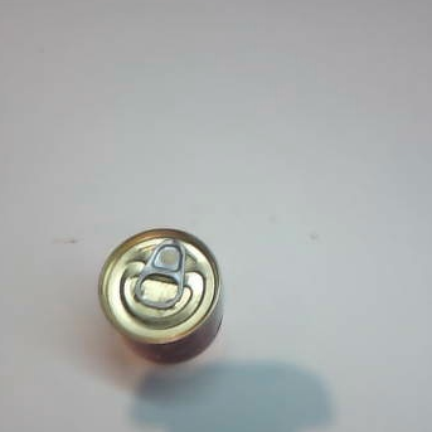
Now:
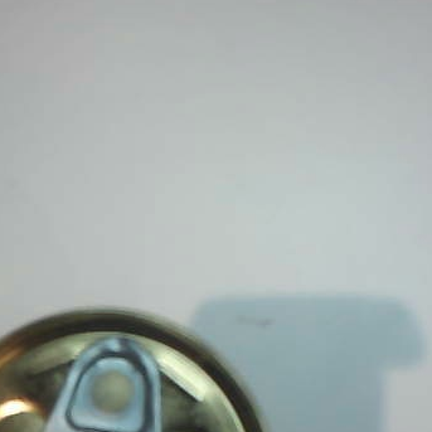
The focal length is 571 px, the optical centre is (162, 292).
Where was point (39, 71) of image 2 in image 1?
out of view
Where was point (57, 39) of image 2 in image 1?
out of view
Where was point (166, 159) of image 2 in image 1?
out of view
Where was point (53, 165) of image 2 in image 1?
out of view
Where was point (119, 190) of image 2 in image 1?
out of view
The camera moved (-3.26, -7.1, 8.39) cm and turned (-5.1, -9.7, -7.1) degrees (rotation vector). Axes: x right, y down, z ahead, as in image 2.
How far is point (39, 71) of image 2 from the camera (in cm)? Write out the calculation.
Same point in image 1: out of view, so can't triangulate
Estimated depth ≈ 30.4 cm
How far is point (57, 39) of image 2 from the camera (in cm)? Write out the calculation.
Same point in image 1: out of view, so can't triangulate
Estimated depth ≈ 30.8 cm
